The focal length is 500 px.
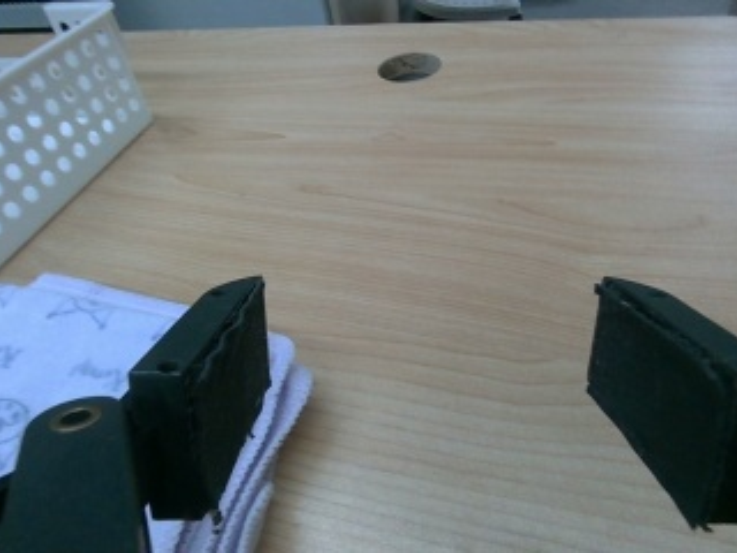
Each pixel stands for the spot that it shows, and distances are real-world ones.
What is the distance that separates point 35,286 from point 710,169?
0.337 m

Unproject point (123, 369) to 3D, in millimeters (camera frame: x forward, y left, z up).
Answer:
(192, 93, -35)

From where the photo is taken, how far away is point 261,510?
0.513 ft

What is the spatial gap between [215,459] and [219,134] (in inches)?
12.52

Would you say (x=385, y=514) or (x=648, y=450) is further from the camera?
(x=385, y=514)

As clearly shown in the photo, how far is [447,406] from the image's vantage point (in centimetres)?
18.6

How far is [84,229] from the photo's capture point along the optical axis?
0.988 ft

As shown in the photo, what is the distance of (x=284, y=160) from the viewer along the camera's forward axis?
0.320m

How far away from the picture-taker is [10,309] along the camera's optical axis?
0.718ft

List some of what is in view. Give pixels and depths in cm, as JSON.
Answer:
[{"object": "cloth", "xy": [3, 404], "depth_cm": 18.9}]

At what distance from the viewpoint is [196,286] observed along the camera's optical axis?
252 millimetres

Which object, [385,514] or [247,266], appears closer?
[385,514]

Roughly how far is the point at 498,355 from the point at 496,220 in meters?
0.081

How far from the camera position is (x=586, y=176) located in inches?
10.39

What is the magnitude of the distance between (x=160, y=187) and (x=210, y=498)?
0.933ft

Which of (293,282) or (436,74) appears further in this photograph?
(436,74)

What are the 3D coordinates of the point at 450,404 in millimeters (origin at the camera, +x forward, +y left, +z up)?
(187, -31, -48)

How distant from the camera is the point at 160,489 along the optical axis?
7.1 cm
